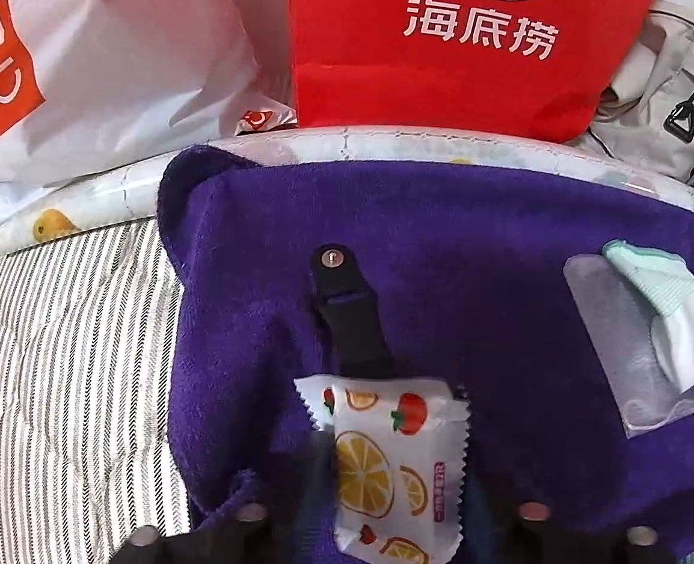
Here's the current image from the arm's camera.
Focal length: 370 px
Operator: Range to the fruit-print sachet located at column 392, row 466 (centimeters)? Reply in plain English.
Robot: In this image, the depth of the fruit-print sachet located at column 392, row 466 is roughly 9.8 cm.
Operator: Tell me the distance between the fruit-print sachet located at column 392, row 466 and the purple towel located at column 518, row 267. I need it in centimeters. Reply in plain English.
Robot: The 3D distance between the fruit-print sachet located at column 392, row 466 and the purple towel located at column 518, row 267 comes to 13.0 cm.
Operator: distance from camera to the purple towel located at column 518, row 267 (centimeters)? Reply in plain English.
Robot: The camera's distance to the purple towel located at column 518, row 267 comes out to 18.1 cm.
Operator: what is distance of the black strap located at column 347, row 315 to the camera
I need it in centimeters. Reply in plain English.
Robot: The black strap located at column 347, row 315 has a depth from the camera of 16.1 cm.
